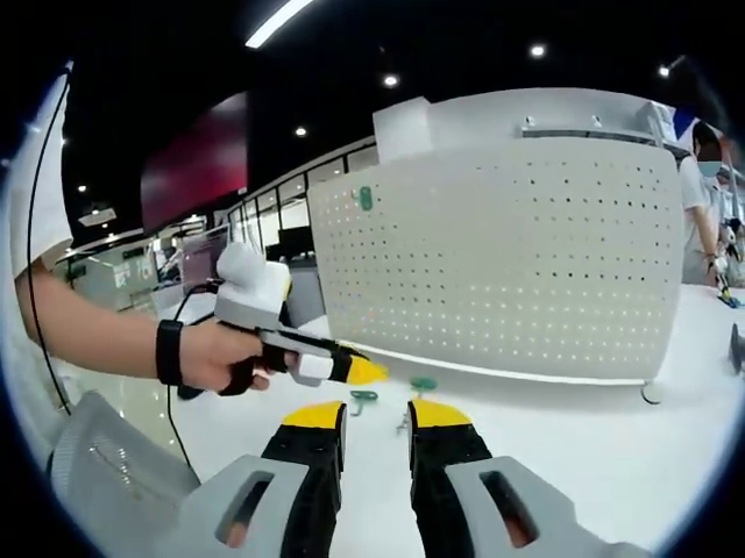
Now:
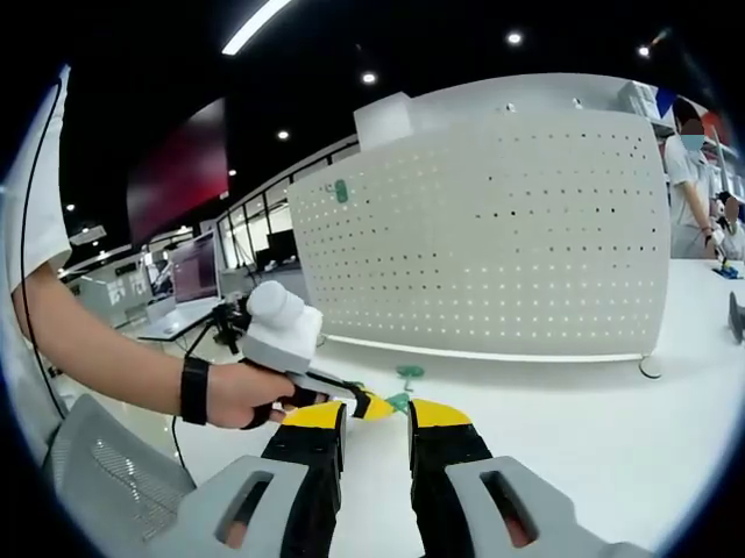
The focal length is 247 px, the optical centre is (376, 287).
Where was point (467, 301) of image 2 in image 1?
[483, 318]
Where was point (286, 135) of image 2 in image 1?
[304, 132]
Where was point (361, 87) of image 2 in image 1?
[382, 89]
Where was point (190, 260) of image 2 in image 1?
[202, 253]
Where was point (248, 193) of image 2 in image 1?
[262, 187]
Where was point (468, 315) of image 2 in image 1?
[483, 332]
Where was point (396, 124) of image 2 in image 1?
[414, 129]
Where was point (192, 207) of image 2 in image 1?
[208, 198]
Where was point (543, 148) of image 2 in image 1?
[570, 174]
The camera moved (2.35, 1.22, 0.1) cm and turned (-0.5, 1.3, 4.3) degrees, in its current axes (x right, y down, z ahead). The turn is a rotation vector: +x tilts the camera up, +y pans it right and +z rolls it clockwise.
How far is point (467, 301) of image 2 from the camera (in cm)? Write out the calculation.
In image 1: (483, 318)
Lens distortion: too large to triangulate
Depth ≈ 36.6 cm
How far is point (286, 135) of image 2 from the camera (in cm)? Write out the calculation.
In image 1: (304, 132)
Lens distortion: too large to triangulate
Depth ≈ 321.5 cm
